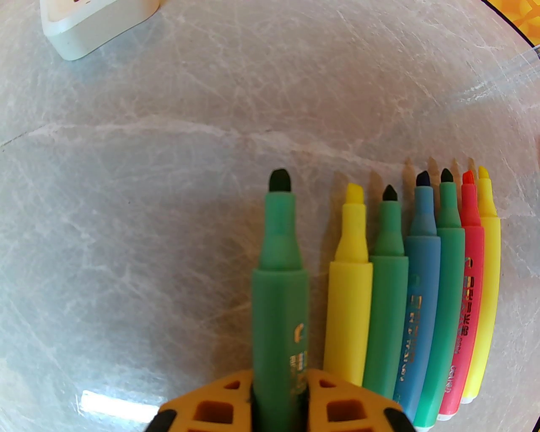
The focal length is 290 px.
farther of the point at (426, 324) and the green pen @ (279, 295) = the point at (426, 324)
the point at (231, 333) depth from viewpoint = 4 inches
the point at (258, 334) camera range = 3 inches
